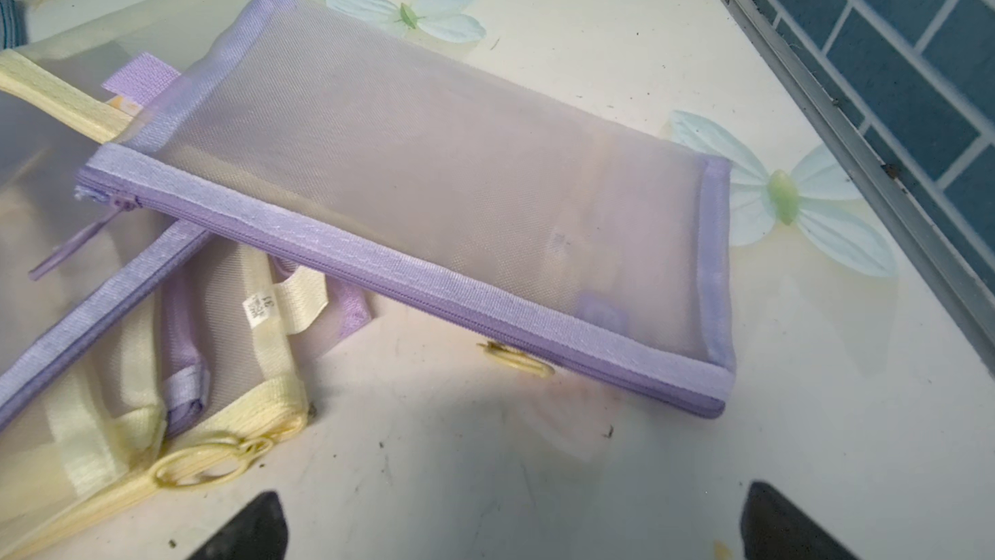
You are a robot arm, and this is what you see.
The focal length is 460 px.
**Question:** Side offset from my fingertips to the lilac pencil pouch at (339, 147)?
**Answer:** Left 6.5 centimeters

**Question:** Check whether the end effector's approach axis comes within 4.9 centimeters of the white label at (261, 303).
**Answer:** No

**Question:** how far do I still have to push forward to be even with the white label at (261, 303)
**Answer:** Roughly 7.8 centimeters

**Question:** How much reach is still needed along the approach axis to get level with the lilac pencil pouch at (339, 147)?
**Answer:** Roughly 11.5 centimeters

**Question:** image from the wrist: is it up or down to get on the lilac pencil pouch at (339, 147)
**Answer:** Up

